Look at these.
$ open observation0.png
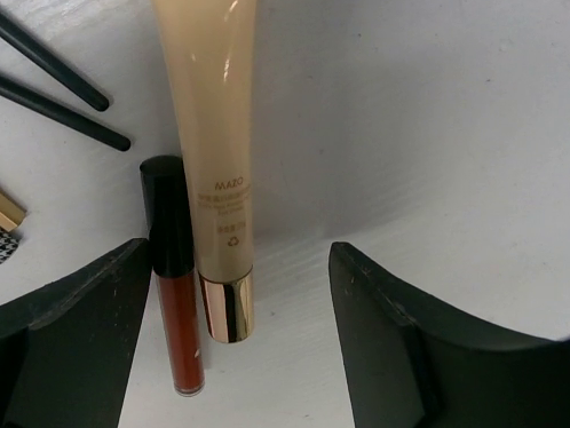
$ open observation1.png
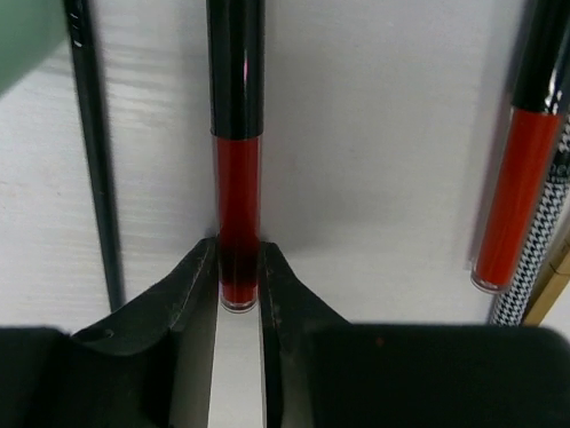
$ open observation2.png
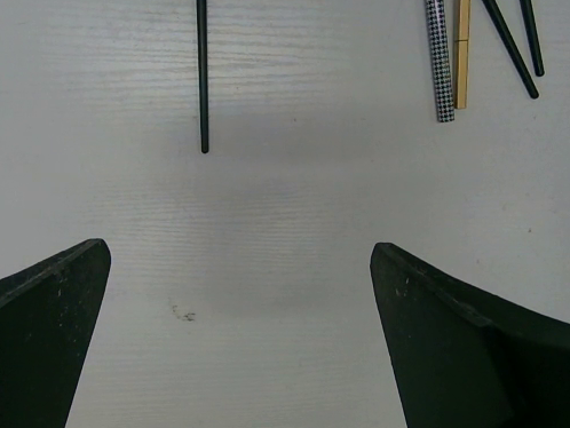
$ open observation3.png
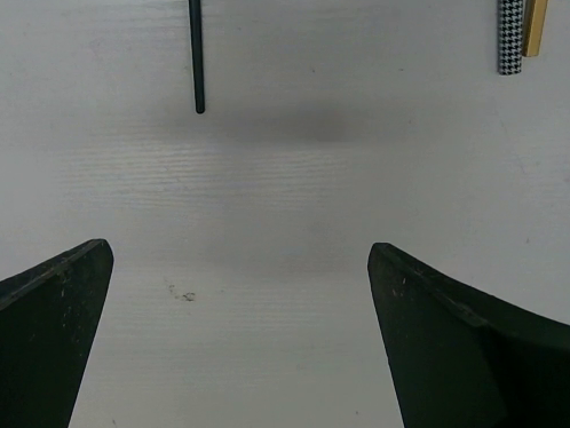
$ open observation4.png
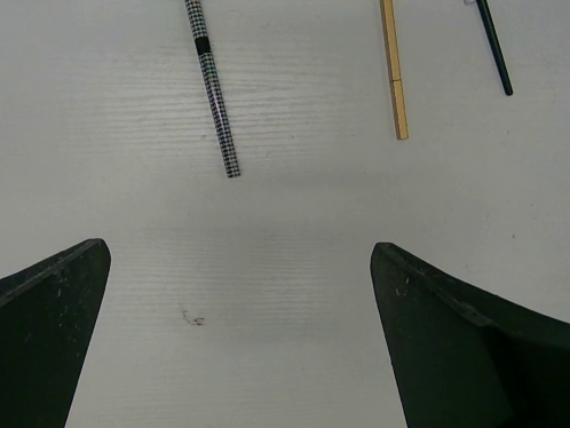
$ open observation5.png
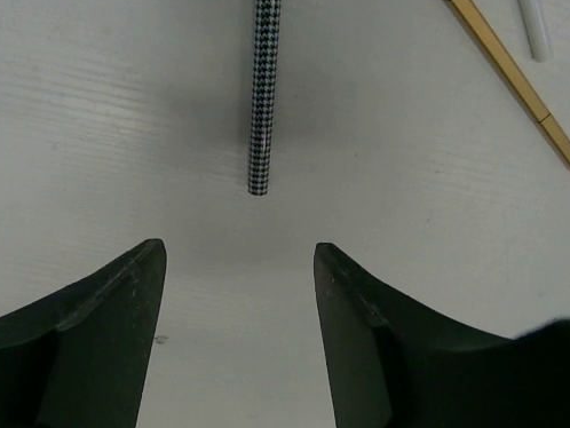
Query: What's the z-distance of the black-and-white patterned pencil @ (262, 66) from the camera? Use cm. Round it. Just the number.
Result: 17
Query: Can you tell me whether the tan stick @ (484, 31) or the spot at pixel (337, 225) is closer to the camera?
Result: tan stick @ (484, 31)
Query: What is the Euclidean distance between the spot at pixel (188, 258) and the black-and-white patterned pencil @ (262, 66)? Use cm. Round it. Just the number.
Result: 10
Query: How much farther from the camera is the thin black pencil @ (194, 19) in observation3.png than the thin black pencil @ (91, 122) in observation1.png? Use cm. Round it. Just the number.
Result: 8
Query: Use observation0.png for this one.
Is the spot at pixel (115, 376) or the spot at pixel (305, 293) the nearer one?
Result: spot at pixel (115, 376)
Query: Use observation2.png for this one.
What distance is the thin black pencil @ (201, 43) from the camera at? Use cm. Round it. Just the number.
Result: 25
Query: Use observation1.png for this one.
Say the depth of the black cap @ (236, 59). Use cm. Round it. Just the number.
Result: 10
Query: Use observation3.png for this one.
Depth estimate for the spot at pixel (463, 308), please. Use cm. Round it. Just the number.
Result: 9
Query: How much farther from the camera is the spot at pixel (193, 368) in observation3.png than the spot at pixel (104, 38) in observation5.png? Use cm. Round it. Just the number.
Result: 12
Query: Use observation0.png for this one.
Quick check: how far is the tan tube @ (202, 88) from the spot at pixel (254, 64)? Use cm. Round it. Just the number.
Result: 2
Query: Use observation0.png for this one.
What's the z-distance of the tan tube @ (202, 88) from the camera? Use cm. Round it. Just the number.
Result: 11
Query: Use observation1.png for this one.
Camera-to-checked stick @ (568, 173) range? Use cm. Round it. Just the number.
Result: 13
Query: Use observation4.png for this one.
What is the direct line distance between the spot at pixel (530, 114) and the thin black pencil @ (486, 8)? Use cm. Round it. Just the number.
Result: 8
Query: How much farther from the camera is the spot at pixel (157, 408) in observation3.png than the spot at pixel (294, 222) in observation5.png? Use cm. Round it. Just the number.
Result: 8
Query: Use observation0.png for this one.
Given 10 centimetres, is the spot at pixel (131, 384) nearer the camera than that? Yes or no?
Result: No
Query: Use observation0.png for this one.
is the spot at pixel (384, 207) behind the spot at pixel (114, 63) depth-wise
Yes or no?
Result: Yes
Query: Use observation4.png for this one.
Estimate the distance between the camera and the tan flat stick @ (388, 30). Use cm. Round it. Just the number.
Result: 30
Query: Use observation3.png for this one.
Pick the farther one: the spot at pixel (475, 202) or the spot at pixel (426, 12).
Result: spot at pixel (475, 202)
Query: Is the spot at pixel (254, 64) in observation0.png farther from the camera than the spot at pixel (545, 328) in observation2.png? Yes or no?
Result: Yes
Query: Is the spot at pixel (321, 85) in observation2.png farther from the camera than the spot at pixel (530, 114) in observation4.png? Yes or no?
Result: No
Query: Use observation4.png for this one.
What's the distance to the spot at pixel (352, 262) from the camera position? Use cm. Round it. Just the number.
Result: 32
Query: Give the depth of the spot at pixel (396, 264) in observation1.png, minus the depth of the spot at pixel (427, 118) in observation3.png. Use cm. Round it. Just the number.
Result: -7
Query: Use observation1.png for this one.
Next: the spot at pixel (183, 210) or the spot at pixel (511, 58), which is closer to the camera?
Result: spot at pixel (511, 58)
